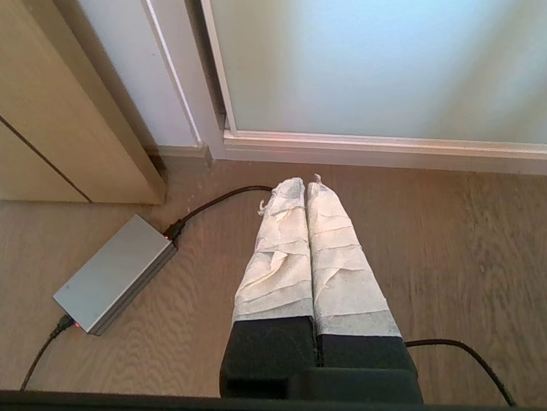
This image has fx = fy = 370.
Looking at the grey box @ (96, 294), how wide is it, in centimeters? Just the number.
11.0
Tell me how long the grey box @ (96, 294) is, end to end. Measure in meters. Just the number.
0.210
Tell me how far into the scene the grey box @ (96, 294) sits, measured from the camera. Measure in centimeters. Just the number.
66.8
